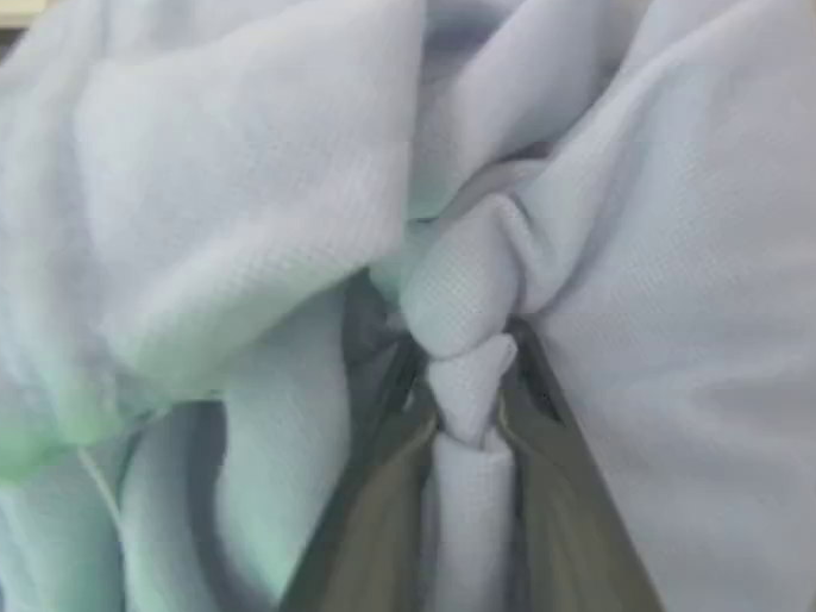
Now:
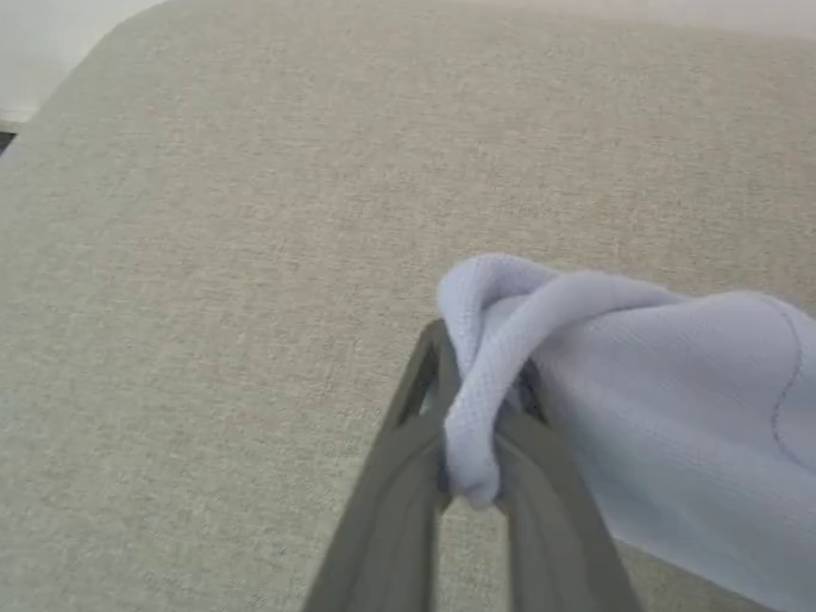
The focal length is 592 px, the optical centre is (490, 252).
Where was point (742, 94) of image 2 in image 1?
out of view
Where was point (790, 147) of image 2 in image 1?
out of view
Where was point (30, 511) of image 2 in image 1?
out of view
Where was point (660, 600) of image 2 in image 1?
out of view
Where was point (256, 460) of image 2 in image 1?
out of view
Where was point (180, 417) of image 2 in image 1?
out of view
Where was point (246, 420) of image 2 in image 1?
out of view
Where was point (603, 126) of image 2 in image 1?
out of view
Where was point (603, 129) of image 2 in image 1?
out of view
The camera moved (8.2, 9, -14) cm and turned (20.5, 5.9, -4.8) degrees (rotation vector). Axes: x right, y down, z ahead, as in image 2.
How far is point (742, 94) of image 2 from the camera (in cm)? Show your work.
Match in image 1: out of view, so can't triangulate
Depth ≈ 30.3 cm
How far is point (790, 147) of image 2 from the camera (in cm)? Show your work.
Match in image 1: out of view, so can't triangulate
Depth ≈ 27.4 cm
